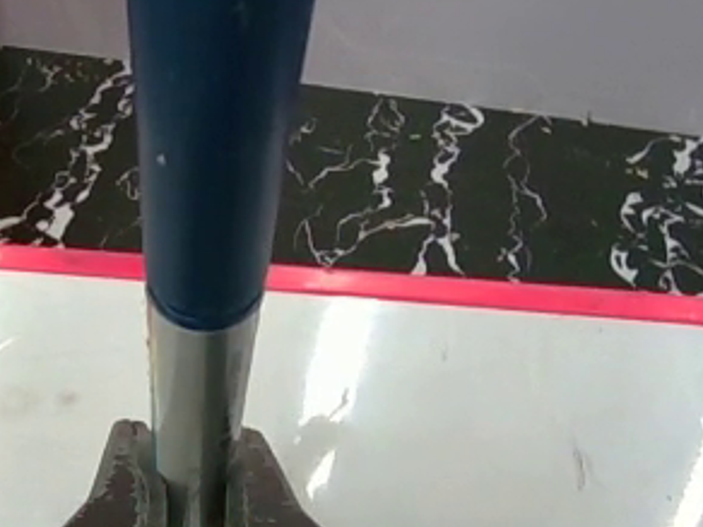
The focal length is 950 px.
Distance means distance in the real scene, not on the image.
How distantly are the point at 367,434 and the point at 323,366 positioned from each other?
0.018 m

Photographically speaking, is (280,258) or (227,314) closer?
(227,314)

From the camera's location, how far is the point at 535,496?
20.0 centimetres

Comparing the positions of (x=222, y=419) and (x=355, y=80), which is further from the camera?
(x=355, y=80)

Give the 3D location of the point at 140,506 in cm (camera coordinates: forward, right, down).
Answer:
(10.7, -2.5, 2.9)

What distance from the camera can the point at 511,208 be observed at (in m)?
0.537

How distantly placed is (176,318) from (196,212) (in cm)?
1.6

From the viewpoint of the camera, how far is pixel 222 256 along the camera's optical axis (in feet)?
0.243

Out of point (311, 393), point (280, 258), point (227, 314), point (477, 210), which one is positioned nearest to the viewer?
point (227, 314)

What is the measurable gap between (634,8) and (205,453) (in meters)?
0.518

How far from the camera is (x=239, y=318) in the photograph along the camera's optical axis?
83mm

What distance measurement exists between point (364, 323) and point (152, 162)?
147 millimetres

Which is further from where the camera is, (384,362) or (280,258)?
(280,258)

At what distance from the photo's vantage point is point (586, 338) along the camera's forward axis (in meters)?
0.209

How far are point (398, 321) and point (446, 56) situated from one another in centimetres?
41.8

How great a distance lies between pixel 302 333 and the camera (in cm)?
21.2

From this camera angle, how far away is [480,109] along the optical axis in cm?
61.5

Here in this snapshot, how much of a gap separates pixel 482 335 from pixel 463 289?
0.011m

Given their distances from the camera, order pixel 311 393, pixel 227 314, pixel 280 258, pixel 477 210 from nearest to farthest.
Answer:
pixel 227 314 < pixel 311 393 < pixel 280 258 < pixel 477 210

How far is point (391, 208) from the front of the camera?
53.2 centimetres

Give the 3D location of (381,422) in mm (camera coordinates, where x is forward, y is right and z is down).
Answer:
(206, 6, 35)

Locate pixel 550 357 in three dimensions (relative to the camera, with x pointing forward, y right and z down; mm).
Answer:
(208, 42, 20)

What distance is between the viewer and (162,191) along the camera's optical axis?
2.72 inches
